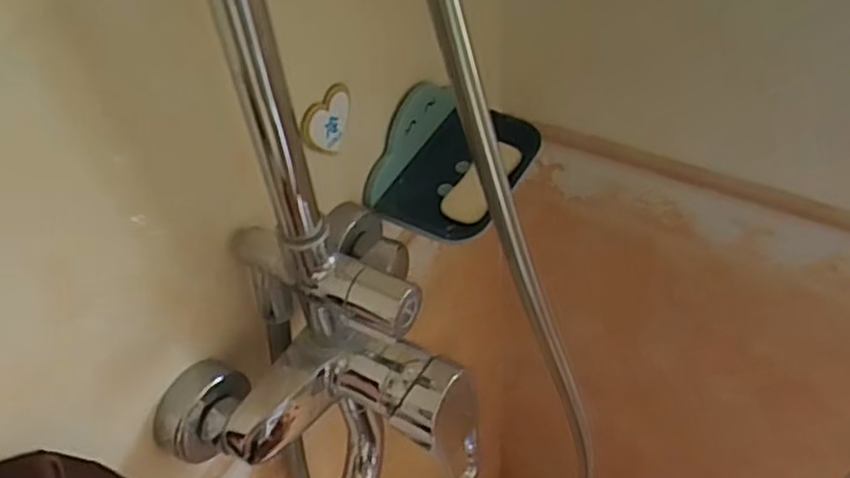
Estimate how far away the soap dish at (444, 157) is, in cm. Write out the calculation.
Edge pixels: (390, 119), (524, 175)
Real size ≈ 10.8 cm
Apparent size = √((524 - 390)² + (175 - 119)²) = 145 px
Focal length ≈ 700 px
Depth = focal length × real size / apparent size = 700 × 10.8 / 145 = 52.1 cm
